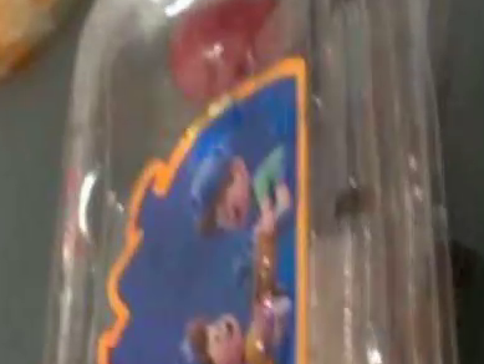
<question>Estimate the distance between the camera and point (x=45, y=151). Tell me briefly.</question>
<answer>Depth: 9.3 inches.</answer>
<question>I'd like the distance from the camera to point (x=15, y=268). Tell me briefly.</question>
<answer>9.0 inches.</answer>
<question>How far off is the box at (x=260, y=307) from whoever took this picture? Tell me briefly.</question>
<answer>Roughly 5.0 inches from the viewpoint.</answer>
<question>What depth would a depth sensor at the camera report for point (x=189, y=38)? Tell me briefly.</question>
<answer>Depth: 6.5 inches.</answer>
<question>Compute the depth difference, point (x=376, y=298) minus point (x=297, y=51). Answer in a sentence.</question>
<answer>Depth difference is -0.9 inches.</answer>
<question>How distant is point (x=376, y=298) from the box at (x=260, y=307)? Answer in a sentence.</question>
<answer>That's roughly 0.9 inches.</answer>
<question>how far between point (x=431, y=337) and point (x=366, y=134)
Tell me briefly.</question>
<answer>roughly 1.3 inches</answer>
